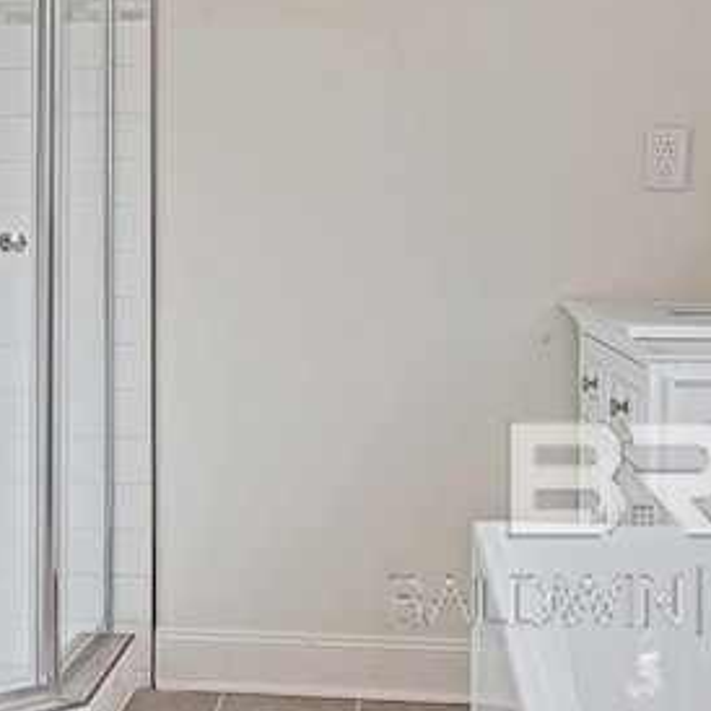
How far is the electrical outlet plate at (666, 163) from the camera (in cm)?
297.5
